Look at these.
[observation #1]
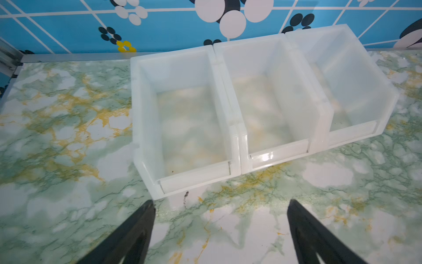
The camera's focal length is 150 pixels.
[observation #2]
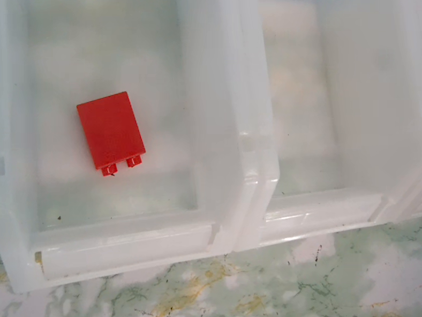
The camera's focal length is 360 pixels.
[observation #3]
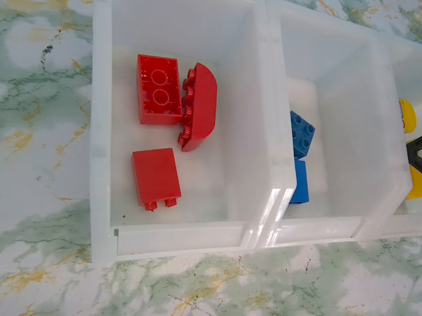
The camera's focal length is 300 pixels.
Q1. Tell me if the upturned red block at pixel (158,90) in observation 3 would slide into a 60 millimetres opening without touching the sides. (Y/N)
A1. Y.

